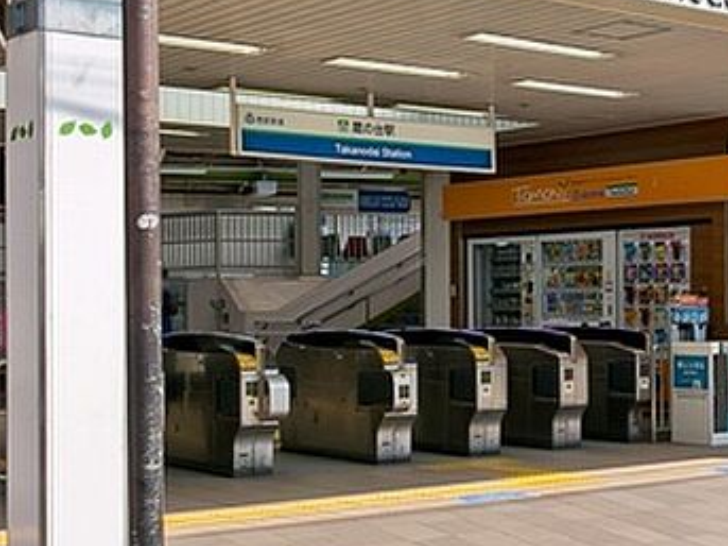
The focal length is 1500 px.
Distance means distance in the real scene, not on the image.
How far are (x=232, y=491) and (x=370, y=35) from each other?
3.48 metres

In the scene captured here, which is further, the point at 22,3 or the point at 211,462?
the point at 211,462

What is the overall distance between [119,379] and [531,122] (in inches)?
369

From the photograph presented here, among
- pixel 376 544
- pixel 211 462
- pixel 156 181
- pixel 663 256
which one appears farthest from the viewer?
pixel 663 256

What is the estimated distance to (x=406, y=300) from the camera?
22358 millimetres

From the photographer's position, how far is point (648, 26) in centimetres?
996

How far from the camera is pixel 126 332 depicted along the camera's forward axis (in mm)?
6505

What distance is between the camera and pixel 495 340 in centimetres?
1405

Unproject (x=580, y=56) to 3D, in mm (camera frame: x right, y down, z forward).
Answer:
(1649, -1657, 11333)

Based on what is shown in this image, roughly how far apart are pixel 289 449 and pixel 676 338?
3801mm

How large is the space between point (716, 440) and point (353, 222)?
16.6 meters

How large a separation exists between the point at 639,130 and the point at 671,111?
1.20 meters

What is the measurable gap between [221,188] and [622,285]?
11.2 m

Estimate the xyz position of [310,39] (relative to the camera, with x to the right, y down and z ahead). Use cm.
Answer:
(-38, -168, 1086)

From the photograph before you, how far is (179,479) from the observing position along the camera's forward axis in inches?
476

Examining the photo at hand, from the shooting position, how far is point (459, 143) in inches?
522

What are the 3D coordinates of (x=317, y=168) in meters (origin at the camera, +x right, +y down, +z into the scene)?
(-0.65, -1.47, 21.37)

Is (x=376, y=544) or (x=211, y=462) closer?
(x=376, y=544)

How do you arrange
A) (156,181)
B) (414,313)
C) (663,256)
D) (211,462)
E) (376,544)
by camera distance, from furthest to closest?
(414,313) → (663,256) → (211,462) → (376,544) → (156,181)

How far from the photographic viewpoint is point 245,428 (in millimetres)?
12020

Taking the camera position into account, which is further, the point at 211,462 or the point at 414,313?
the point at 414,313

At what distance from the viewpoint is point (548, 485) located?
11.4 m

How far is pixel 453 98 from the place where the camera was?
1415 centimetres
